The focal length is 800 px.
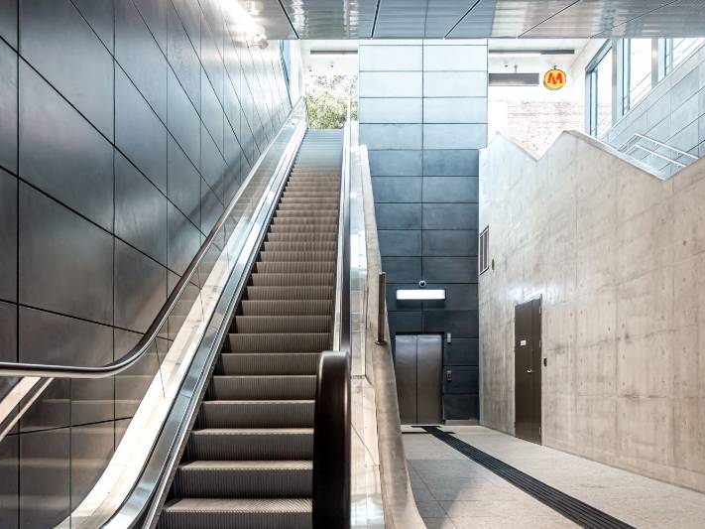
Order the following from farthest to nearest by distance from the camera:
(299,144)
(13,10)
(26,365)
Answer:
(299,144), (13,10), (26,365)

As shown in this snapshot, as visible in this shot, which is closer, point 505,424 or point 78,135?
point 78,135

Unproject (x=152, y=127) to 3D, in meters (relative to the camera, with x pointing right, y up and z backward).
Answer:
(-1.62, 1.11, -6.46)

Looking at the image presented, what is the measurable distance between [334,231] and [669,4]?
4.82 metres

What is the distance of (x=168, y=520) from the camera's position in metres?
4.63

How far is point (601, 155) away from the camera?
8.79m

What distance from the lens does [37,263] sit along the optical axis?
4210 millimetres

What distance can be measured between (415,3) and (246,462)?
5.42m

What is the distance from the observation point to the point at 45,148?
4.34 meters

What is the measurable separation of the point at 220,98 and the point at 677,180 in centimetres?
529

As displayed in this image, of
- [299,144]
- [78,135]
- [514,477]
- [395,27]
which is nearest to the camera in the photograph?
[78,135]

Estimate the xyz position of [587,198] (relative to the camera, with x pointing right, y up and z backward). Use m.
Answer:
(2.73, 0.77, -9.20)

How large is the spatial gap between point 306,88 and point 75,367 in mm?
29372

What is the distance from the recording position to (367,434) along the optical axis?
4882 mm

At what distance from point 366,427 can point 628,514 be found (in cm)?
202

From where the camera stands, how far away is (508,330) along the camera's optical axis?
14231 mm

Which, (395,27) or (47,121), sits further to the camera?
(395,27)

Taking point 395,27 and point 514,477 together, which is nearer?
point 514,477

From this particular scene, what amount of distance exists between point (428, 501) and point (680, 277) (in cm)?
291

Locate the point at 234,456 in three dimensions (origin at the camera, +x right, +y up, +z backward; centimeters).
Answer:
(-81, -132, -549)

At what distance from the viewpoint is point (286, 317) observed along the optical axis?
296 inches

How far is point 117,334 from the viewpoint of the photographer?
553 cm

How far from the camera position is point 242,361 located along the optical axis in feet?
21.9
